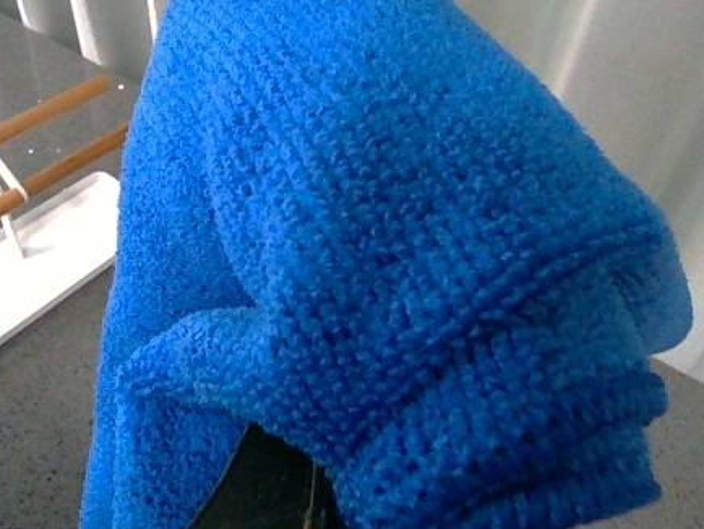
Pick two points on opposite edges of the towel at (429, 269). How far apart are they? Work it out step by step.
Actual size ≈ 8.6 cm
Opposite edges: (119, 232), (691, 301)
Size in the image = √((691 - 119)² + (301 - 232)²) = 576 px
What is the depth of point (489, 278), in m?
0.062
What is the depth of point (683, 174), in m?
0.480
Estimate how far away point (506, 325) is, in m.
0.063
